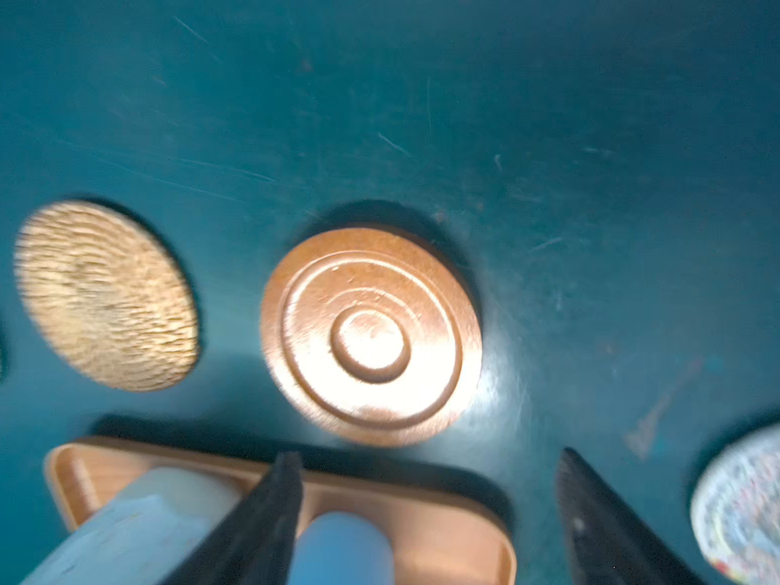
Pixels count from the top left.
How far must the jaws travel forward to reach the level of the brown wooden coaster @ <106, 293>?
Close to 4.0 in.

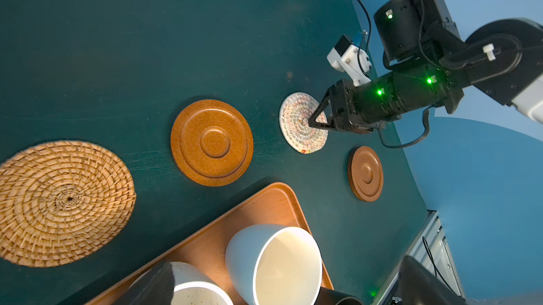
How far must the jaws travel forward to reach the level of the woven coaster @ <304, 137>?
Close to 11.2 in.

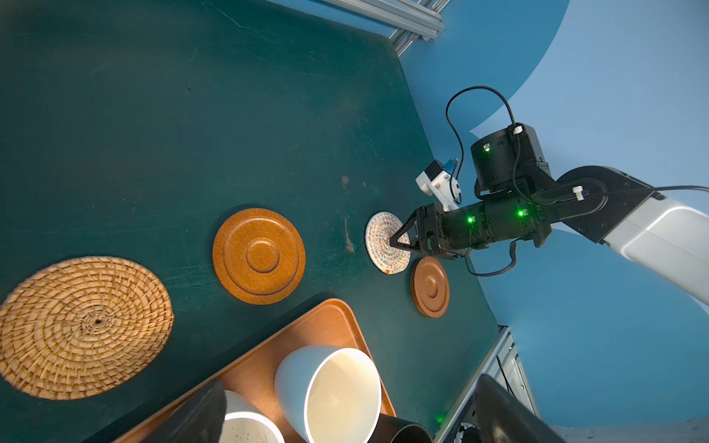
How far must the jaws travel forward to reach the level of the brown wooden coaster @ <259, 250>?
Close to 7.9 in.

